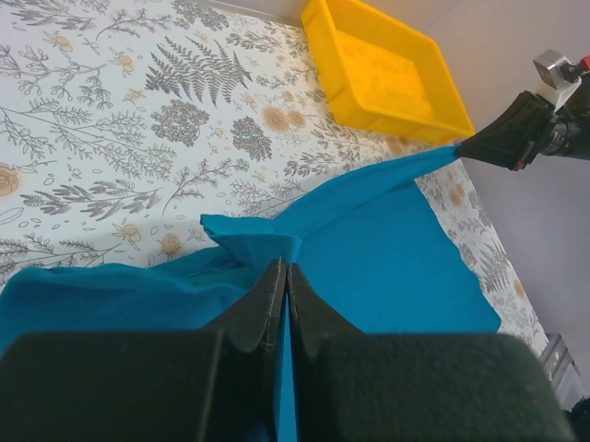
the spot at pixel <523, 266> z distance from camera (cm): 78.2
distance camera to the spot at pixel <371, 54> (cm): 72.2
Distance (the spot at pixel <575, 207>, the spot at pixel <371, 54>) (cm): 49.9
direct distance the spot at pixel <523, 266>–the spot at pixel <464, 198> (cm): 21.3
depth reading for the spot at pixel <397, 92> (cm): 73.1
